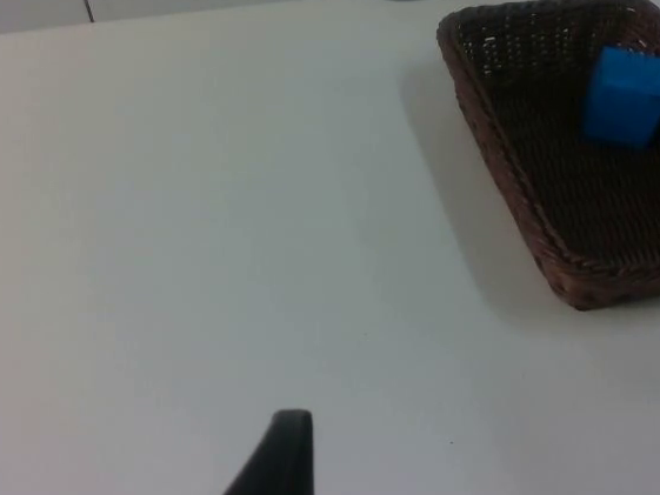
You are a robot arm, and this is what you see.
At which pixel can you see the blue cube, and how far away, in cm?
(627,95), 53.4 cm

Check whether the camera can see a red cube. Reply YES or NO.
NO.

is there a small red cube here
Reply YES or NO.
NO.

How far back from the lens is the basket at (499,154)? (in cm) Use a full sentence.
The basket at (499,154) sits 48.8 cm from the camera.

From this vantage point, how far off is the spot at pixel (52,402)? (in cm) Use a full sentence.
The camera sees the spot at pixel (52,402) at a depth of 44.3 cm.

